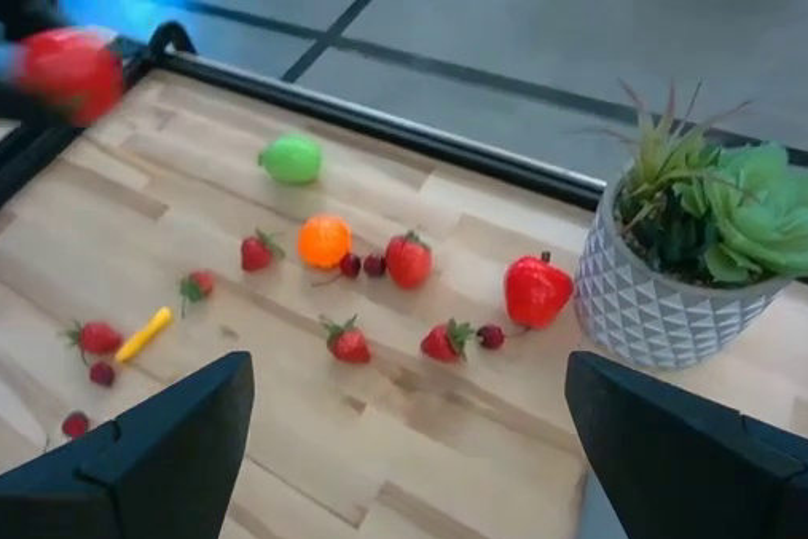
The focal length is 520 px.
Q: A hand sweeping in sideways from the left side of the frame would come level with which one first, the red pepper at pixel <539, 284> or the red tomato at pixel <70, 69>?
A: the red tomato
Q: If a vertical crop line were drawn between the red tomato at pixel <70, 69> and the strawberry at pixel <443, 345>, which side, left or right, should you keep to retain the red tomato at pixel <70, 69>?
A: left
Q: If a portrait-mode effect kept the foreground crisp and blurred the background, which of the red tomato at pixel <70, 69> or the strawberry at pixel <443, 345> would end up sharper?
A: the red tomato
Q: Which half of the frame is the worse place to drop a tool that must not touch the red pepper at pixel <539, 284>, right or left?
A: right
